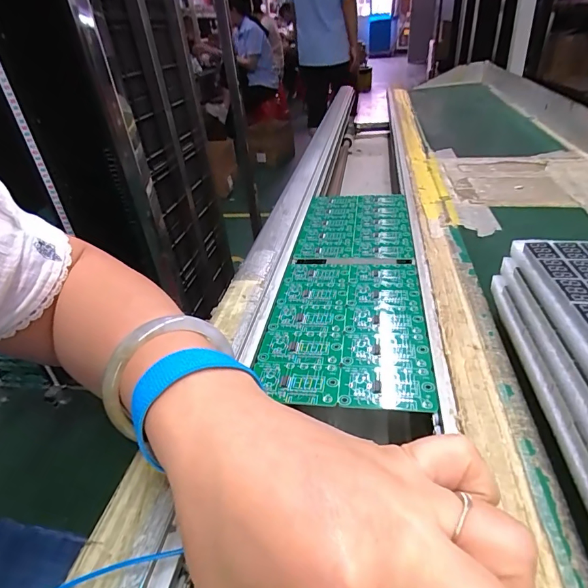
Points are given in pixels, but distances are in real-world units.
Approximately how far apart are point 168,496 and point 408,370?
0.167m

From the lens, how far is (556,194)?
1.662 ft

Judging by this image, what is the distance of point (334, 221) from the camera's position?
0.507 metres

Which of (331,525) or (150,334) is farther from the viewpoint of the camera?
(150,334)

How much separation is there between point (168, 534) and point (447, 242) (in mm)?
346

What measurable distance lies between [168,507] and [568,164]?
682mm

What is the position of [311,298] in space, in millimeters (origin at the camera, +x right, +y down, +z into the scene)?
(16, 4, 366)

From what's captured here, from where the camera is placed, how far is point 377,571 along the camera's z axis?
0.349 feet

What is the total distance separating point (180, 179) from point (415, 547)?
90.6cm

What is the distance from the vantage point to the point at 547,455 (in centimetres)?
20.5

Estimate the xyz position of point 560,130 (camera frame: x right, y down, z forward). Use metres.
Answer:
(0.527, -0.323, 0.799)

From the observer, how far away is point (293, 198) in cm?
57.2

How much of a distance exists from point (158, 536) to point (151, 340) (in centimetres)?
9.2

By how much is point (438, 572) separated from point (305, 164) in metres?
0.697

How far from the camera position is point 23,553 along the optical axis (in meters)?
0.363

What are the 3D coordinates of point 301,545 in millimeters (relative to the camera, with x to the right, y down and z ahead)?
(2, 68, 109)

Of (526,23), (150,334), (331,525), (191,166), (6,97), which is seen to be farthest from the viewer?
(191,166)

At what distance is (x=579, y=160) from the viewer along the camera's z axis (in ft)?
1.987

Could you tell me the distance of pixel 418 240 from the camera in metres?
0.430

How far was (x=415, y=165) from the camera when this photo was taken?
0.644 m

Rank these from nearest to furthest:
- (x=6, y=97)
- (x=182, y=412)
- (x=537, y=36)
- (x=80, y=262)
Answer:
(x=182, y=412) → (x=80, y=262) → (x=6, y=97) → (x=537, y=36)

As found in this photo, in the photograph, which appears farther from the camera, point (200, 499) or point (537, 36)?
point (537, 36)

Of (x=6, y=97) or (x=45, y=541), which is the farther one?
(x=6, y=97)
